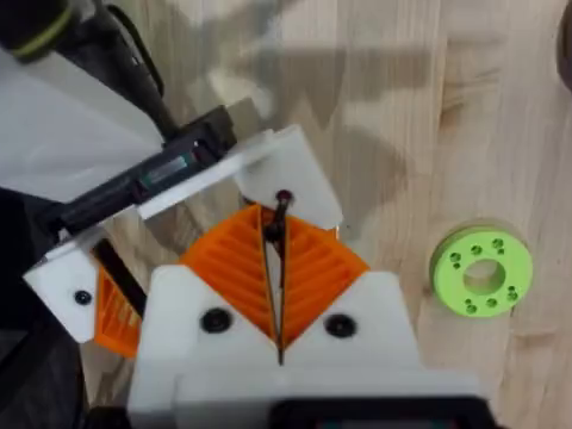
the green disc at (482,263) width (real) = 89 millimeters.
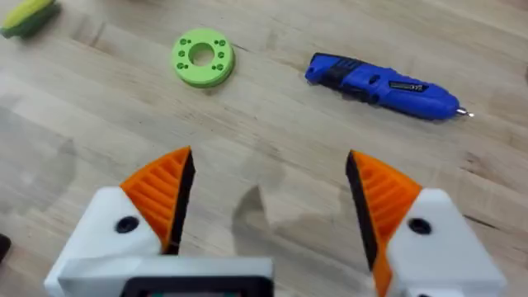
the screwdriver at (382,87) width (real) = 48 millimeters.
